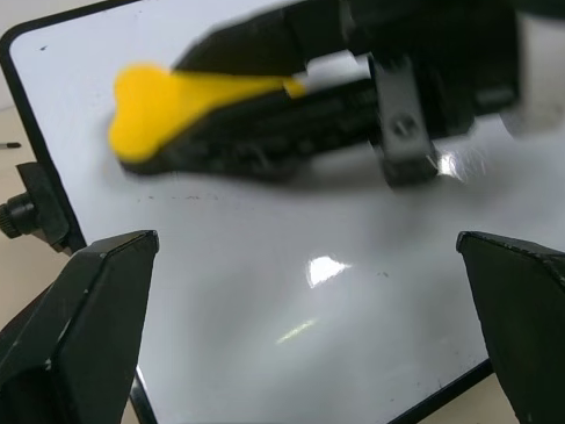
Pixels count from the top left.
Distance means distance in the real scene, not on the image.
Question: distance between the spot at (252, 227) and the spot at (71, 105)? Answer in a sentence.
Answer: They're about 8.0 centimetres apart.

Question: Would the knob located at (19, 215) be more than 7 centimetres from the camera in this shot? Reply YES or NO.
Answer: YES

Question: How far away from the viewer does the spot at (71, 105) sit? Answer in a sentence.
Answer: The depth is 16.5 centimetres.

Question: Where along the depth axis is the spot at (251, 62), counting from the camera? Tell me briefly.
Answer: Roughly 15.2 centimetres.

Question: Say whether the spot at (320, 155) is located less than 32 centimetres from the camera that shot this. Reply YES or NO.
Answer: YES

Question: Report the depth value at the spot at (313, 26). Tell me briefly.
Answer: About 14.6 centimetres from the camera.

Question: Distance of the spot at (251, 62) relative to the knob located at (19, 215)? Tell me briefly.
Answer: Around 8.8 centimetres.

Question: What depth would a depth sensor at the camera report for the spot at (252, 227)? Tell me briefly.
Answer: Approximately 15.9 centimetres.

